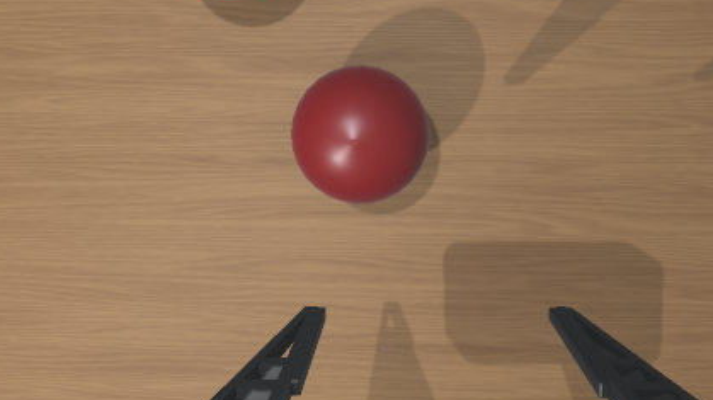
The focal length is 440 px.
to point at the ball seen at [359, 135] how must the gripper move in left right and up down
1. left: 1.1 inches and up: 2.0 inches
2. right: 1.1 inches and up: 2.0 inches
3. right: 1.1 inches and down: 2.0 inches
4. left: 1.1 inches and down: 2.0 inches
1.

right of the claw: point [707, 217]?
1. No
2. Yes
2.

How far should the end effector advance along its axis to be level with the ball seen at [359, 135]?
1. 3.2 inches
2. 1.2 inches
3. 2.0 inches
3.

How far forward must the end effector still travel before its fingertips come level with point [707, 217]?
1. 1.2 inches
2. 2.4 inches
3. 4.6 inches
3.

